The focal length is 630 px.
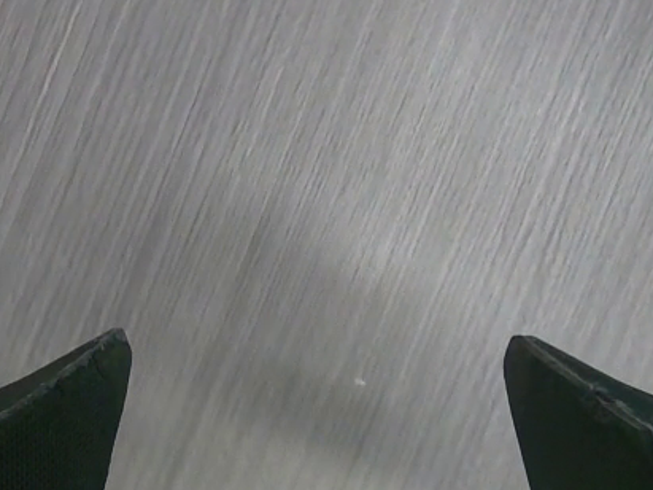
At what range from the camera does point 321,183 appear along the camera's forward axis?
0.246 m

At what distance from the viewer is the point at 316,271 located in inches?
9.66

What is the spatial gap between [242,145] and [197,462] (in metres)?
0.125

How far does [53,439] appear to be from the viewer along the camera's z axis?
0.106 m

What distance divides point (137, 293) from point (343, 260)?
0.081m

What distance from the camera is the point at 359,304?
9.67 inches

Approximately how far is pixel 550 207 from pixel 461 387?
0.080 m

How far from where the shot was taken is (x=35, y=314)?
241 mm

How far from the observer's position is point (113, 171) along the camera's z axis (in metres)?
0.243

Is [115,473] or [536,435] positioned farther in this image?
[115,473]

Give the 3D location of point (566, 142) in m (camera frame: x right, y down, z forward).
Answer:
(0.096, -0.041, 0.250)

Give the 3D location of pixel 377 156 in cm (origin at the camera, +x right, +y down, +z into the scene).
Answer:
(2.0, -3.4, 24.7)

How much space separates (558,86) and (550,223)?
5.5 centimetres

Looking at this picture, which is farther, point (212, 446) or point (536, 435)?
point (212, 446)

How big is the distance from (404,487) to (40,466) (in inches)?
6.88

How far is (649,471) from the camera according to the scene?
3.35 inches

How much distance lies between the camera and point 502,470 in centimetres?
24.6

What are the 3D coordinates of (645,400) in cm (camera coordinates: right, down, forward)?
(5.3, 2.6, 10.1)

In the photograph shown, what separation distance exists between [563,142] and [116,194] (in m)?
0.177

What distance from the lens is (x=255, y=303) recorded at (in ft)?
0.801
